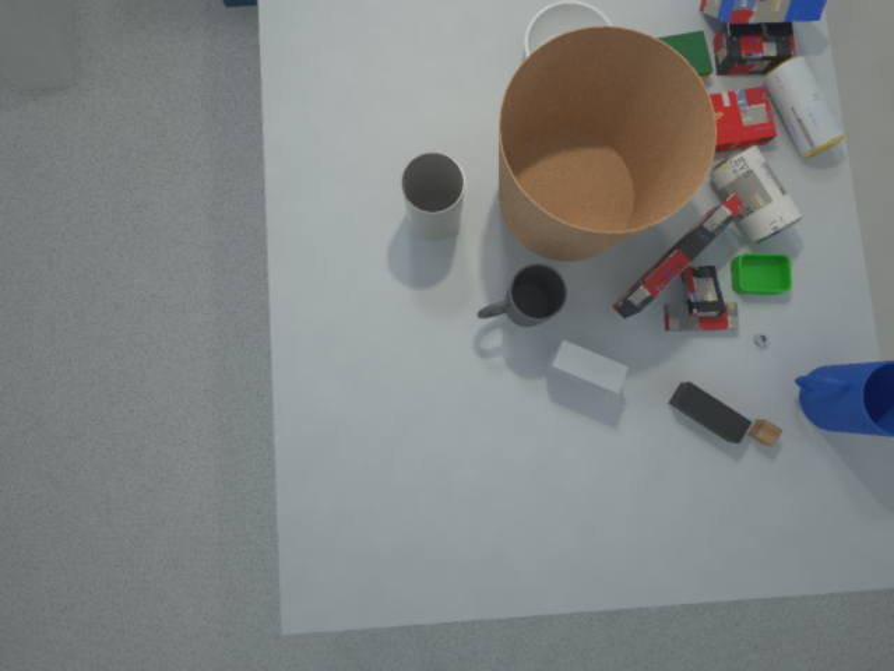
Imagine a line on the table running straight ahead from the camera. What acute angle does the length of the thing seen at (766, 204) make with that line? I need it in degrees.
approximately 31 degrees

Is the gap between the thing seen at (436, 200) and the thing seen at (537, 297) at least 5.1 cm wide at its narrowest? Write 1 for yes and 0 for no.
1

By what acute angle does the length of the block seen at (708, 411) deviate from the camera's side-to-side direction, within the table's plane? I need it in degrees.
approximately 34 degrees

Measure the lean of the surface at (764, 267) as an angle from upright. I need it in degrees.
approximately 90 degrees

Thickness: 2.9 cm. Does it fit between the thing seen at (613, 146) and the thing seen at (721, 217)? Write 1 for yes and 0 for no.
1

